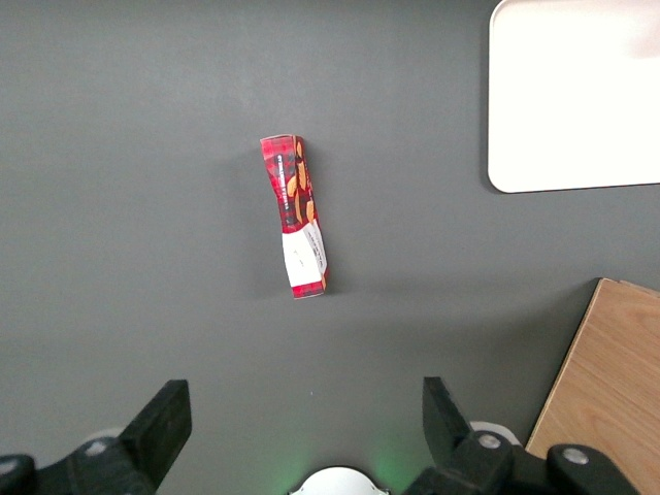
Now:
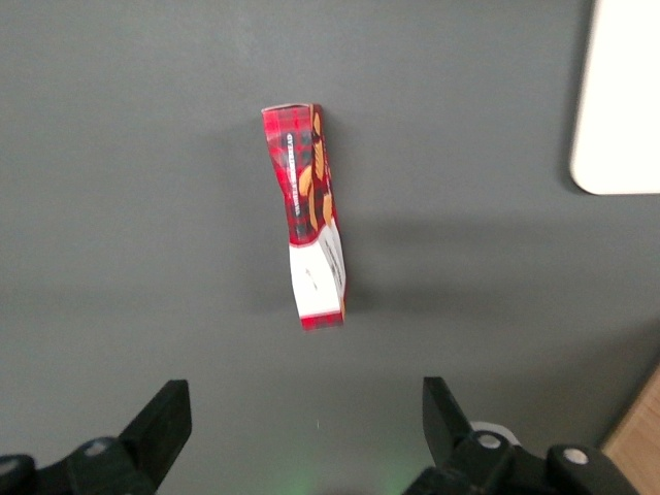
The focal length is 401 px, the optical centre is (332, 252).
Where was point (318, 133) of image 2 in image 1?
[300, 156]
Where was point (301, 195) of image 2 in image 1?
[289, 196]
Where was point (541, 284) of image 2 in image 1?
[478, 264]
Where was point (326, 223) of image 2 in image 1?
[309, 221]
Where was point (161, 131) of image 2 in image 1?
[186, 161]
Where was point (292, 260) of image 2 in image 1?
[284, 246]
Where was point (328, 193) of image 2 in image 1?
[310, 200]
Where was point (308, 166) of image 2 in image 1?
[294, 176]
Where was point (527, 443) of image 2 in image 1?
[485, 402]
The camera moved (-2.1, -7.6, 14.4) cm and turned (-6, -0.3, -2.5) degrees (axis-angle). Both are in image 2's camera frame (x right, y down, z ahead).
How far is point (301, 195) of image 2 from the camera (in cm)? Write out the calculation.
Match in image 1: (289, 196)
Lens distortion: small
Corrected for the turn = (289, 196) rotated by (6, 0.3, 2.5) degrees = (294, 151)
Disparity in y = 151 − 195 = -44 px
Pixels from centre = 151 − 252 = -101 px
Depth = (focal length × move down − pixels from centre × move ahead) / disparity = (401 × (-7.6) − (-101) × 14.4) / (-44) = (-3047.6 − (-1454.4)) / (-44) = -1593.2 / (-44) = 36.2 cm
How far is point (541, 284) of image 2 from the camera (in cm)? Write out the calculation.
Match in image 1: (478, 264)
Lens distortion: small
Corrected for the turn = (478, 264) rotated by (6, 0.3, 2.5) degrees = (481, 228)
Disparity in x = 481 − 541 = -60 px
Pixels from centre = 481 − 332 = 149 px
Depth = (focal length × move right − pixels from centre × move ahead) / disparity = (401 × (-2.1) − 149 × 14.4) / (-60) = (-842.1 − 2145.6) / (-60) = -2987.7 / (-60) = 49.8 cm
